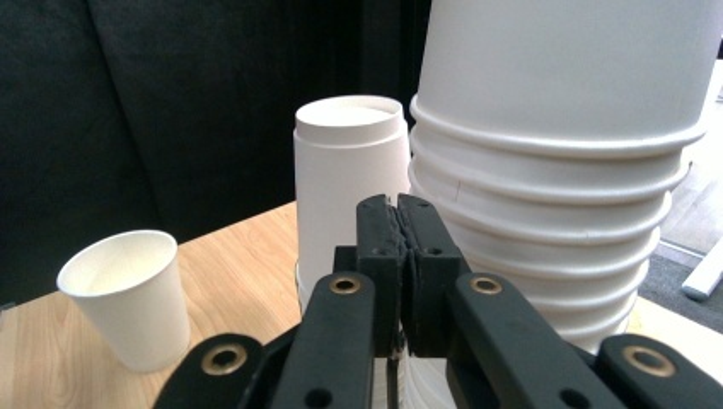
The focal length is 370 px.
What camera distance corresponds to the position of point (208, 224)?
4.205ft

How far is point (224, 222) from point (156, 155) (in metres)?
0.319

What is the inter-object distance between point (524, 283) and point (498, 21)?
0.068 metres

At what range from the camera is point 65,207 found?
1.010m

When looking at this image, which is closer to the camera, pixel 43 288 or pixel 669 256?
pixel 43 288

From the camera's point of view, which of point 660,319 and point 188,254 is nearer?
point 660,319

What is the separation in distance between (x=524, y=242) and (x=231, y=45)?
1213mm

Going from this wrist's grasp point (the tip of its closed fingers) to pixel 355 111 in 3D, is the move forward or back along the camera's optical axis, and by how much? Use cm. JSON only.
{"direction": "forward", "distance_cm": 8.9}

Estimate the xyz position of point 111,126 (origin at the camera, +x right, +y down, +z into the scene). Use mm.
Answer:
(-690, -214, 1021)

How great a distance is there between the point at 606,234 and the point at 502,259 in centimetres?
3.4

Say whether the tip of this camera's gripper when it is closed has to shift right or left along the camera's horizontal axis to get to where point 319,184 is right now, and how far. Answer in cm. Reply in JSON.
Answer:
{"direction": "left", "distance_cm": 3.0}

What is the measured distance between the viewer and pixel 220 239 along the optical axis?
520 millimetres

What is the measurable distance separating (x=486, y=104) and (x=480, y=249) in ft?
0.127

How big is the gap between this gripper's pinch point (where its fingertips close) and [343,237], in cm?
9.4

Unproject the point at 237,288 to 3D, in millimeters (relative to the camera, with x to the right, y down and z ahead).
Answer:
(-143, 99, 432)

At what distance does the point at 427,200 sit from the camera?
105mm

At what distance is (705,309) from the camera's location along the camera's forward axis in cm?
120.4

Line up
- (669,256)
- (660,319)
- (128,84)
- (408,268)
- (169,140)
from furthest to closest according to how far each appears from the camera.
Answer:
(669,256) → (169,140) → (128,84) → (660,319) → (408,268)

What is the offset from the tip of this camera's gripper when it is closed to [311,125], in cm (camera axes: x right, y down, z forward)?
(-3.4, -4.6, 7.3)

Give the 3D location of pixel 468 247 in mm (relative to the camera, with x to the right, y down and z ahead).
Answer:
(29, 12, 99)

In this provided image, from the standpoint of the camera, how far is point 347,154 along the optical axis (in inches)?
7.23

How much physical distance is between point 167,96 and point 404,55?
33.68 inches

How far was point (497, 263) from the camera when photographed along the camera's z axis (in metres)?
0.094

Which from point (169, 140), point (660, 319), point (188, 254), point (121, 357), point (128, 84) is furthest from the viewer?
point (169, 140)

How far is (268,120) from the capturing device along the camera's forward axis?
50.12 inches

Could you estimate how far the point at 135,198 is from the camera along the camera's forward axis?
3.674 ft

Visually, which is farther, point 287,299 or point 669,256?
point 669,256
